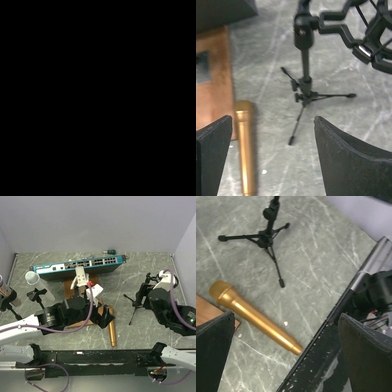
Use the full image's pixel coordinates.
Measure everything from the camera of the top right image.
Prompt: How far is the wooden board at pixel (198, 94) beyond where the jaws currently end, along the gripper axis? Measure in centimeters. Use a full sentence.
Response: Moving straight along its axis, the tool tip reaches the level of the wooden board at pixel (198, 94) after 24.0 cm.

Prompt: What left-right shift would put the TCP in line with the wooden board at pixel (198, 94)? Measure in centimeters. Use a full sentence.
Response: The lateral shift required before the jaws line up with the wooden board at pixel (198, 94) is 21.8 cm left.

